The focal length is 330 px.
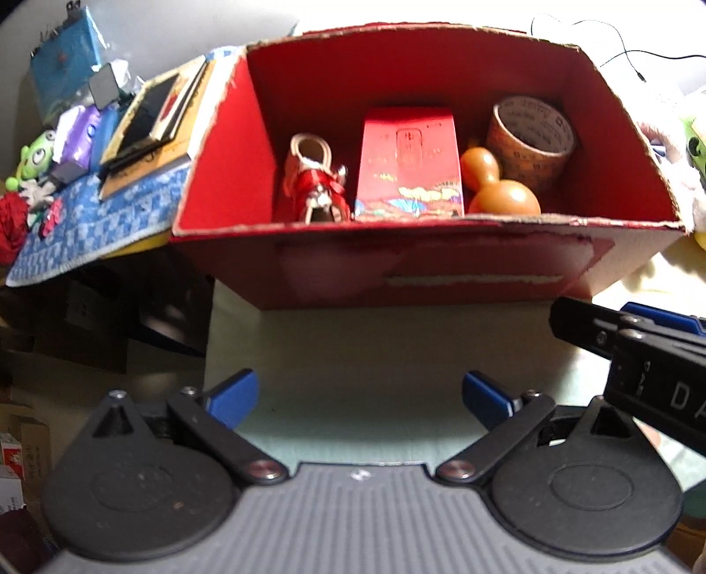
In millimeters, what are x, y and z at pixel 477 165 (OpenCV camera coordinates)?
(96, -103, 241)

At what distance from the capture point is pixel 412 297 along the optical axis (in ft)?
0.746

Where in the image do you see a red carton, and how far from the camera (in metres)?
(408, 163), 0.239 metres

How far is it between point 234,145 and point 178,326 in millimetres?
769

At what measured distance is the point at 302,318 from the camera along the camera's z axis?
25.5 cm

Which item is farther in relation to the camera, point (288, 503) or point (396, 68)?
point (396, 68)

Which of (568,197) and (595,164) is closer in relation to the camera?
(595,164)

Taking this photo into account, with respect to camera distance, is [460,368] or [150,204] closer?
[460,368]

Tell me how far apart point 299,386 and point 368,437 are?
0.210 feet

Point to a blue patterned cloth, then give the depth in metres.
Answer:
[101, 220], 0.349 metres

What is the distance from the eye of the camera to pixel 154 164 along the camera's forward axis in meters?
0.345

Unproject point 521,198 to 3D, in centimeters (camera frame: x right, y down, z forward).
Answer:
(11.7, -6.7, 20.9)

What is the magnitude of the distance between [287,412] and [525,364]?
0.185m

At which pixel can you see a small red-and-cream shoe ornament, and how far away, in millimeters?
[315, 181], 240 millimeters

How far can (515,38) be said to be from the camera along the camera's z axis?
182 mm

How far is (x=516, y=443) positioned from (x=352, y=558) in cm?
4.9

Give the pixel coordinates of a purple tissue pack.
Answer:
(77, 137)

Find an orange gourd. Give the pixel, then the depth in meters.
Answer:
(498, 183), 0.220 meters

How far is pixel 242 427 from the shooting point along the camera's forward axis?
0.229 metres

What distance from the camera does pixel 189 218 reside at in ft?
0.508

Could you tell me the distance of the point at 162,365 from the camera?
104.2 centimetres

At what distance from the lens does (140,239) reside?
12.91 inches
